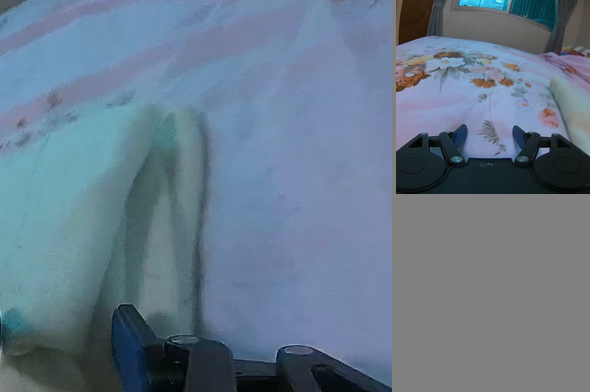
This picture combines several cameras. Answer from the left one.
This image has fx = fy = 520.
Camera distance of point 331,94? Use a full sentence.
Seen from the camera, point 331,94 lies at a depth of 24.2 cm.
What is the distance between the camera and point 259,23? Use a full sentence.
The distance between the lens and point 259,23 is 33.2 cm.
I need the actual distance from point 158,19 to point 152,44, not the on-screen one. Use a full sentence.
Measured in 3D, the distance from point 158,19 to point 152,44 is 5.0 cm.
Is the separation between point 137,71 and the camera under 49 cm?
yes
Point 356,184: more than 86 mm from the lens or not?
yes
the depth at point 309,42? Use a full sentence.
Seen from the camera, point 309,42 lies at a depth of 28.3 cm.
